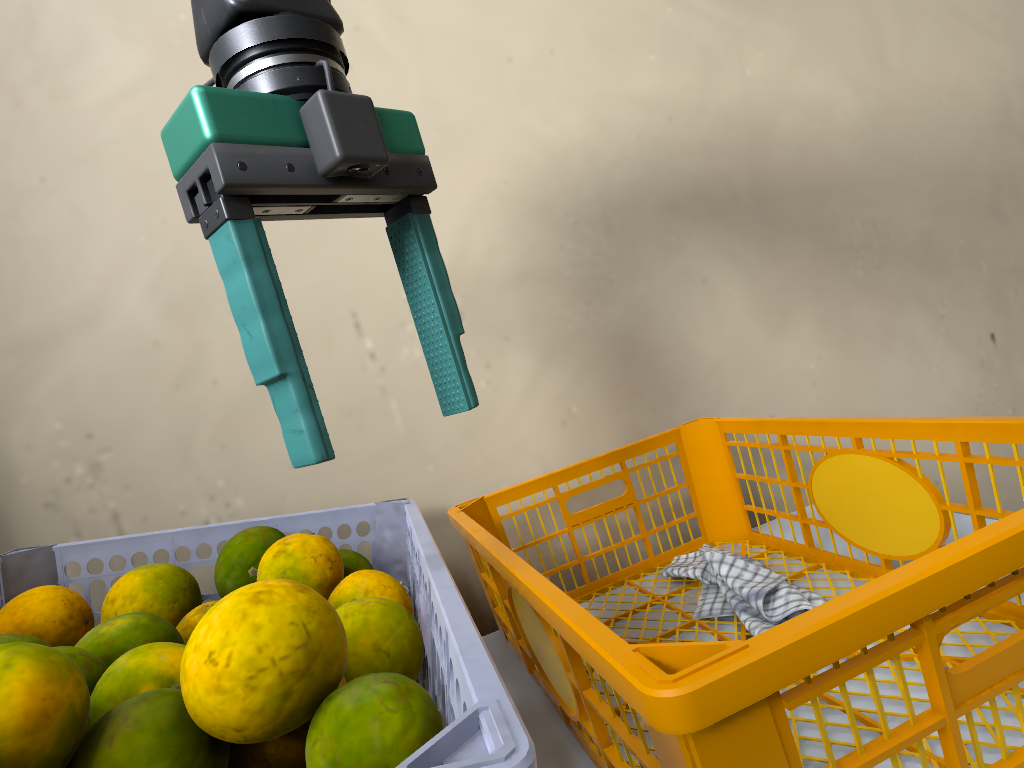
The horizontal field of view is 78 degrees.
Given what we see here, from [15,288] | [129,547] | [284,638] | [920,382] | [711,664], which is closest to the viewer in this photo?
[711,664]

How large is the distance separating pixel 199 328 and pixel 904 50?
0.899 m

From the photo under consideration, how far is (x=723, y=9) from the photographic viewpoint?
2.449ft

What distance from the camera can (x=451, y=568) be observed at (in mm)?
651

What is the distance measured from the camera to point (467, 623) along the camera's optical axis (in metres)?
0.248

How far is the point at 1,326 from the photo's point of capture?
0.571m

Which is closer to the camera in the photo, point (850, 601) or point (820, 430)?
point (850, 601)

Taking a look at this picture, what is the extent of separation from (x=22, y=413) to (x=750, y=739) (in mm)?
642

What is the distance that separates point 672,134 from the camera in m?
0.725

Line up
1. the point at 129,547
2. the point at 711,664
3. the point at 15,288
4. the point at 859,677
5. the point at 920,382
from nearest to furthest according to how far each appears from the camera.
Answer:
the point at 711,664, the point at 859,677, the point at 129,547, the point at 15,288, the point at 920,382

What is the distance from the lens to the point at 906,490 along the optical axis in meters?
0.432

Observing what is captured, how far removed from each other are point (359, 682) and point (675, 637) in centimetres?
29.6

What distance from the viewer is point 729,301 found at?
73.3cm

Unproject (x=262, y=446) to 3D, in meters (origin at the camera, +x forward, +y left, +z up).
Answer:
(0.616, 0.243, -0.061)

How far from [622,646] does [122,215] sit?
603 millimetres

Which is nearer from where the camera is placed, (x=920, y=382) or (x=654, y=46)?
(x=654, y=46)

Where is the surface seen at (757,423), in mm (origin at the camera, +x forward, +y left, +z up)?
(570, -221, -36)

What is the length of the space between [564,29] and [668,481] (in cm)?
51.5

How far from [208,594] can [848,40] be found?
3.088ft

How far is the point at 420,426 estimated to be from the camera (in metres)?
0.650

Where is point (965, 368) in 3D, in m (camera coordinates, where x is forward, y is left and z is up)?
(0.802, -0.574, 0.020)

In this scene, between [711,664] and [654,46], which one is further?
[654,46]

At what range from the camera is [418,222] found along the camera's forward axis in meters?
0.369
